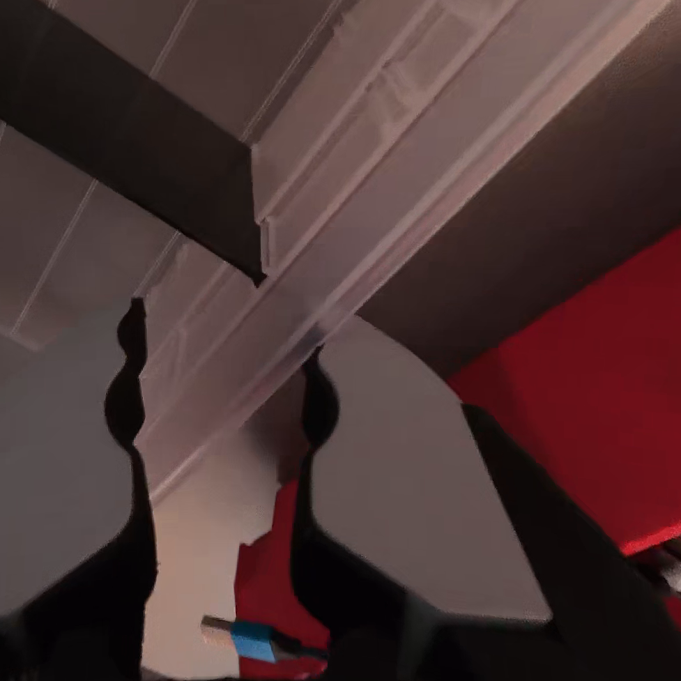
Estimate depth: pixel (56,418).
A: 0.371 meters
B: 0.176 meters
C: 0.040 meters
D: 0.083 meters
D
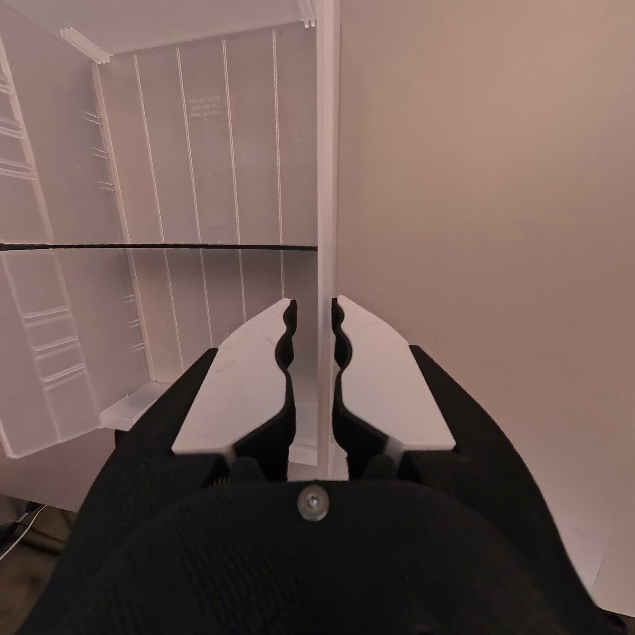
Estimate depth: pixel (59,365).
A: 1.273 meters
B: 0.678 meters
C: 0.192 meters
D: 0.361 meters
C
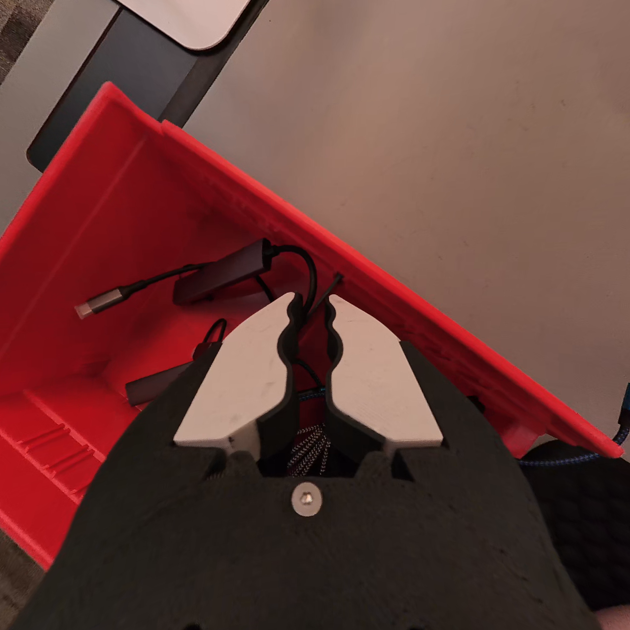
Estimate depth: pixel (583,40).
A: 0.565 meters
B: 0.199 meters
C: 0.335 meters
D: 0.952 meters
B
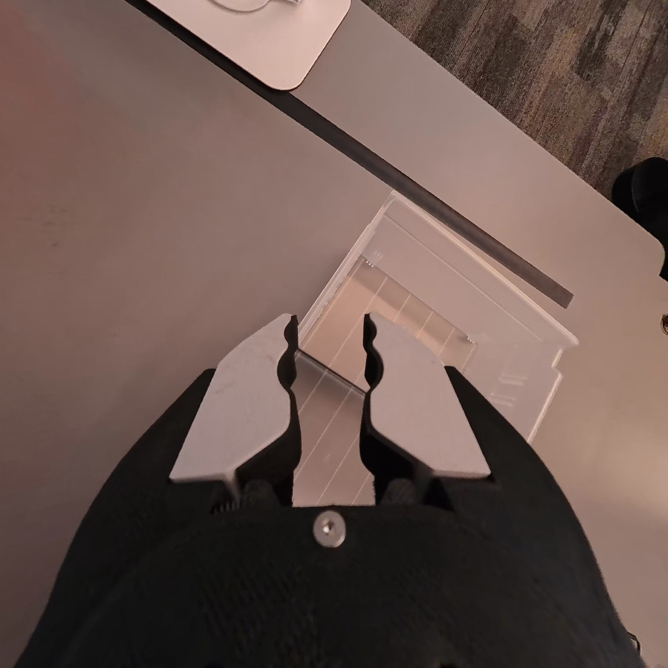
Estimate depth: pixel (49,299).
A: 0.255 meters
B: 0.446 meters
A
